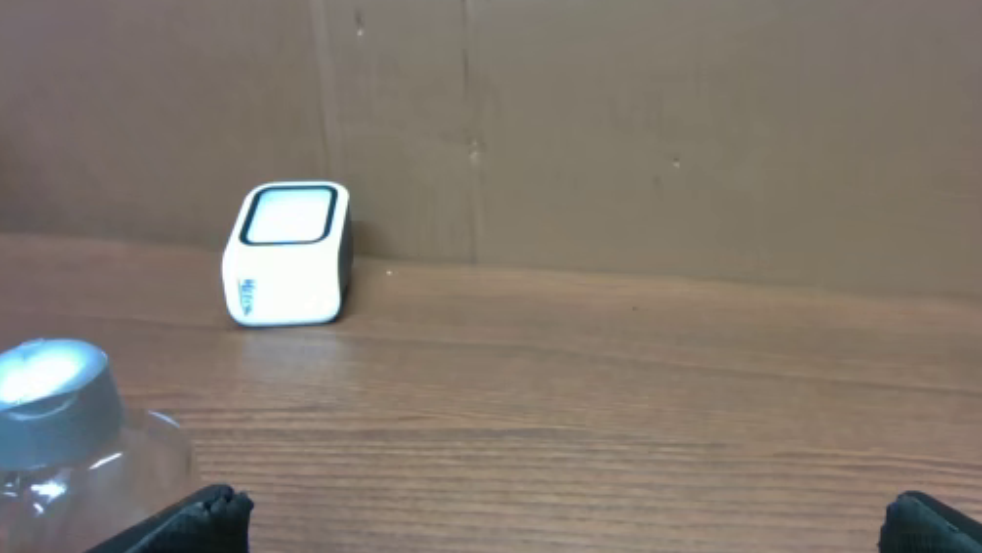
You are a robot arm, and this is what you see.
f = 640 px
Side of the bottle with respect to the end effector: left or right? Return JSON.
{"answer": "left"}
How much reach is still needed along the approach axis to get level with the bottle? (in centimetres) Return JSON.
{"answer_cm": 6.9}
